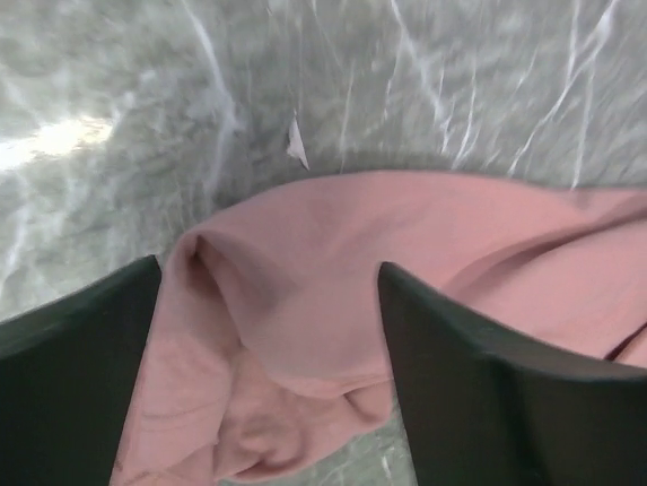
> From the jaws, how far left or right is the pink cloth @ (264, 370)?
0.004 m to the left.
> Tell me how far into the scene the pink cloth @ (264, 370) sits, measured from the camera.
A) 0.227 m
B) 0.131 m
A)
